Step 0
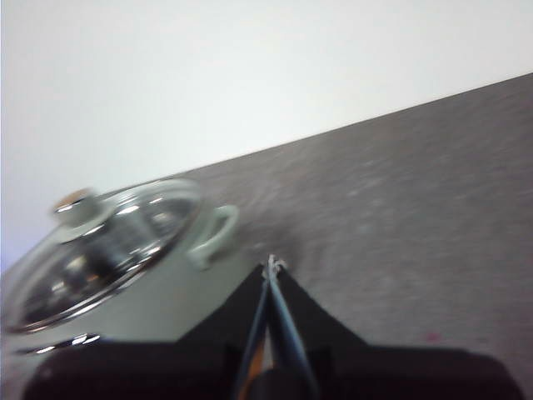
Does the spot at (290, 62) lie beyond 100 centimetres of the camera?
No

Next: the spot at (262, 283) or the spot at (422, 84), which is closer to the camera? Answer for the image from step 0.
The spot at (262, 283)

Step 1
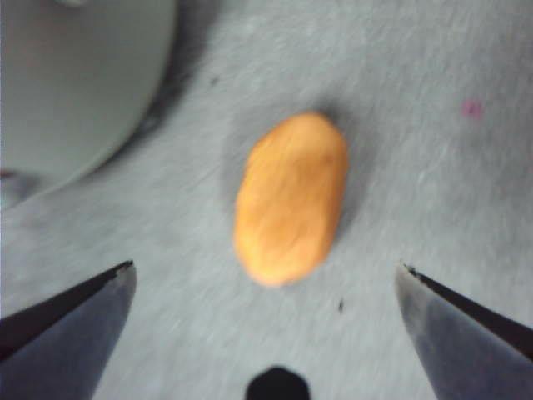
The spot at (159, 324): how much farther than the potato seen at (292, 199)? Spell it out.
Seven centimetres

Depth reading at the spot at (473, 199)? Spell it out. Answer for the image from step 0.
Forty-four centimetres

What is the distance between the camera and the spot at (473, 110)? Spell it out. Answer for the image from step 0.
Sixty-one centimetres

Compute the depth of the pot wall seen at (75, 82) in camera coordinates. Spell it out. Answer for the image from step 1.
Nineteen centimetres

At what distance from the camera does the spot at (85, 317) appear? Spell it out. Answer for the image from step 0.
Thirty-one centimetres

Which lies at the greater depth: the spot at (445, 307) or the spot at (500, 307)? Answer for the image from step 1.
The spot at (500, 307)

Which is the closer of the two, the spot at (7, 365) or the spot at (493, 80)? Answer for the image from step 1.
The spot at (7, 365)

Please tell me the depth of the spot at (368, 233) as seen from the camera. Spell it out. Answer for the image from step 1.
Twenty-three centimetres

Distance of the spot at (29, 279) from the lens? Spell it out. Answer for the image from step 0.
Forty-one centimetres

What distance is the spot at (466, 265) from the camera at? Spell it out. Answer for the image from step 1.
Twenty-one centimetres

